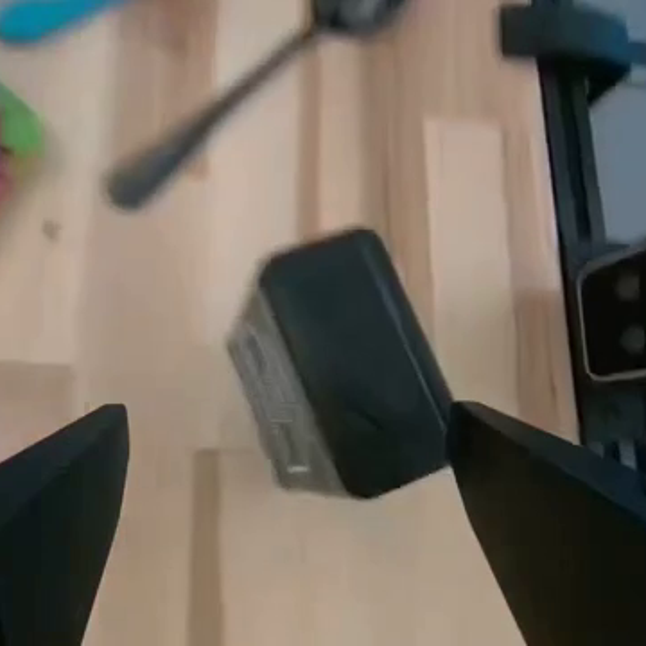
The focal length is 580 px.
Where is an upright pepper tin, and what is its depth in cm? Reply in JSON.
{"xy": [341, 365], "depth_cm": 12.4}
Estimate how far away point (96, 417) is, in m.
0.098
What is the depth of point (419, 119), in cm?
23.9
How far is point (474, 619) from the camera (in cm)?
19.5
